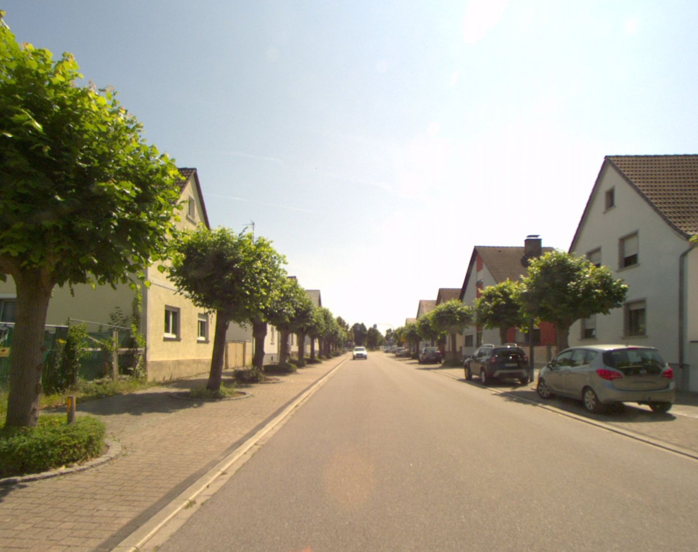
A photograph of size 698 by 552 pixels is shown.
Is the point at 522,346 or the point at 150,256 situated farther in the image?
the point at 522,346

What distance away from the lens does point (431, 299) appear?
73483 mm

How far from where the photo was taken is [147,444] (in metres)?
6.69

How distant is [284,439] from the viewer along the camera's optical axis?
7391 millimetres

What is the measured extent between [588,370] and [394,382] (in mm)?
9672

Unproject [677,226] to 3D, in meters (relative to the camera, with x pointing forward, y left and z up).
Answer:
(14.30, -10.75, 1.50)

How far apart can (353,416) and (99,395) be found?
7.39 meters

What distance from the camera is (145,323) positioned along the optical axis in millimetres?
14790

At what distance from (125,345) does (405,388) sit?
33.0ft

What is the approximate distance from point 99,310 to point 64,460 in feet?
40.7

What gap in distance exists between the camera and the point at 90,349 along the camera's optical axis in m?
11.8

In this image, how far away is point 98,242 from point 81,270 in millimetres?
341

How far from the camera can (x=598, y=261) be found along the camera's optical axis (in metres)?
19.5

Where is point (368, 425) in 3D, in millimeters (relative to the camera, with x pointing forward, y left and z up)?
(8487, -418, -3171)

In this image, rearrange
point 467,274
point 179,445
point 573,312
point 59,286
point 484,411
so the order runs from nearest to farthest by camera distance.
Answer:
point 59,286 → point 179,445 → point 484,411 → point 573,312 → point 467,274

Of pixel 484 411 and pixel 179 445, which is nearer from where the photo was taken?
pixel 179 445

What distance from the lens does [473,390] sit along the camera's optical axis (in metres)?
15.8

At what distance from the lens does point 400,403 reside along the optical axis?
11607mm

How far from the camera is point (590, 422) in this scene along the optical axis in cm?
904

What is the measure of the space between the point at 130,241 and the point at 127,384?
939cm

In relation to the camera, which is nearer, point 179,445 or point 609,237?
point 179,445

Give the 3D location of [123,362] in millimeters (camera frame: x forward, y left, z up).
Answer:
(13426, 7448, -2872)

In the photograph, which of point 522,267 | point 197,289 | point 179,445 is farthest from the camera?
point 522,267
